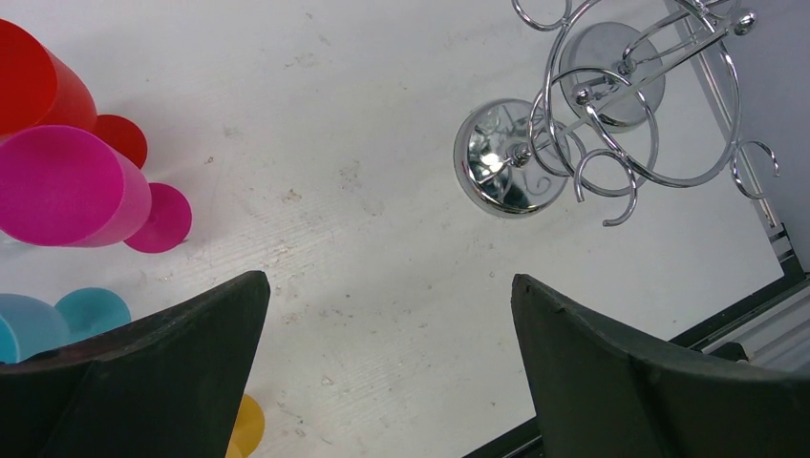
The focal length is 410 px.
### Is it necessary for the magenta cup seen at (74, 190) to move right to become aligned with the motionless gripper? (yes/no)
yes

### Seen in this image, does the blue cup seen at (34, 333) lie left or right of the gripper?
left

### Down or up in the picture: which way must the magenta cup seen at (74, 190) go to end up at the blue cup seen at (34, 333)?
down

